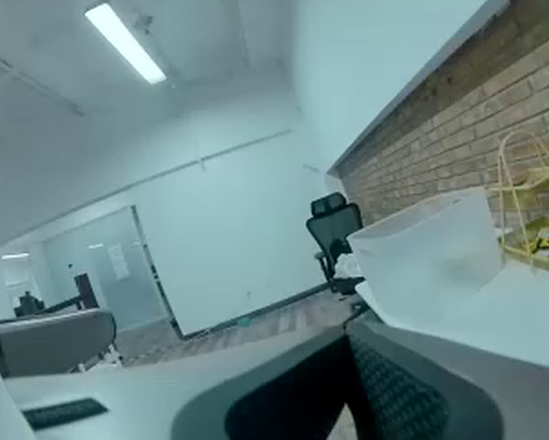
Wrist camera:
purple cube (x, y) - Not in frame
depth at the basket at (544,200) - 2 feet
